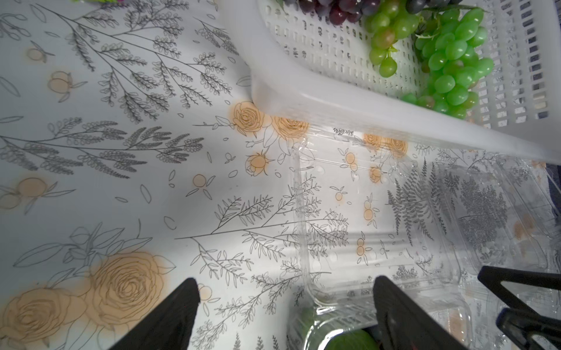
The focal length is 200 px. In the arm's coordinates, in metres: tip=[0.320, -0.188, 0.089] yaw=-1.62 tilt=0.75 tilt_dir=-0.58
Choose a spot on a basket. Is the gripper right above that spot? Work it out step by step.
Basket: at (517, 113)
Where the gripper would land: (245, 254)
Gap right in the image ≈ 0.293 m
Gap up in the image ≈ 0.134 m
Image right, in the arm's axes = (cos(yaw), sin(yaw)) = (cos(-1.62), sin(-1.62)) = (-0.049, -0.999)
Image up, in the arm's axes = (-sin(yaw), cos(yaw)) = (0.999, -0.049)
Move = gap right * image right + gap up * image up = 0.293 * (-0.049, -0.999) + 0.134 * (0.999, -0.049) = (0.120, -0.299) m
New position = tip + move = (0.320, -0.188) + (0.120, -0.299) = (0.440, -0.487) m
Length of the move = sqrt(0.120^2 + (-0.299)^2) = 0.322 m
Lined up (within 0.02 m)? 0.322 >= 0.02, so no
